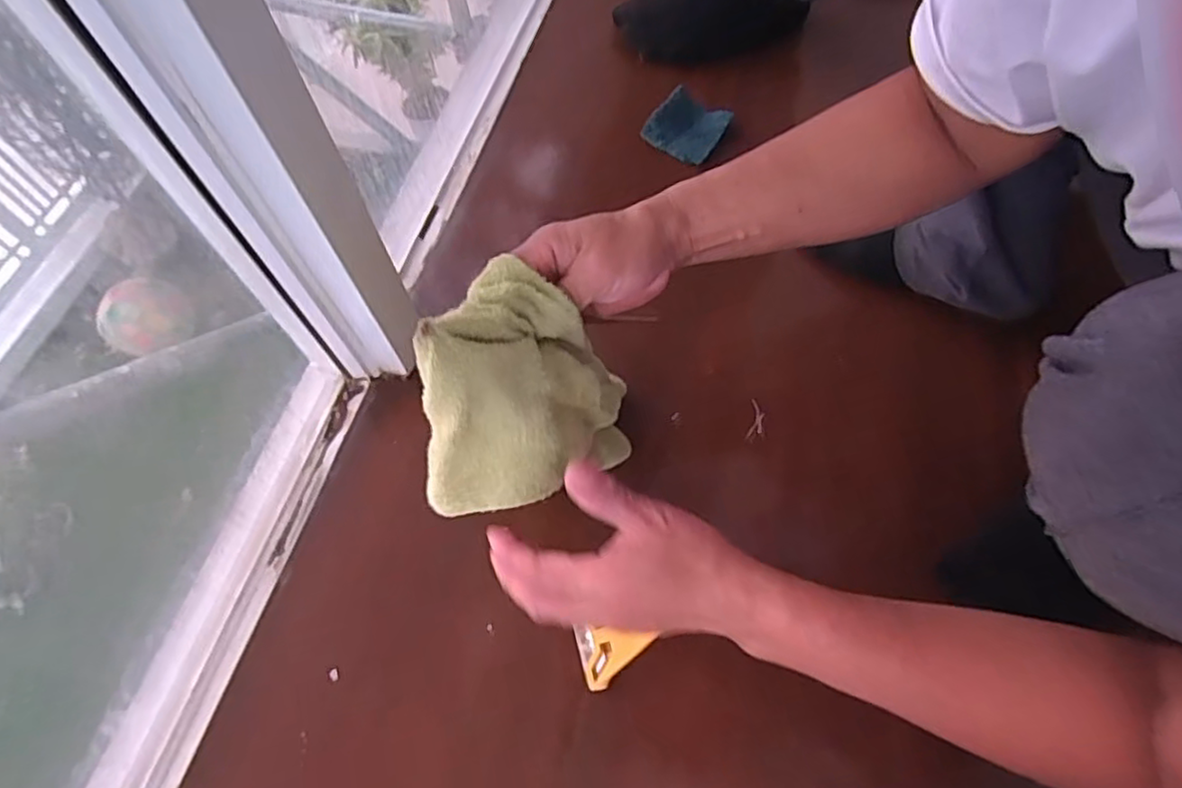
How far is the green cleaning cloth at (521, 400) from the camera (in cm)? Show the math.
Edges: (508, 252), (508, 509)
Actual size: about 14.0 cm
Apparent size = 509 - 252 = 257 px
Focal length: about 660 px
Depth = focal length * actual size / apparent size = 660 * 14.0 / 257 = 36.0 cm
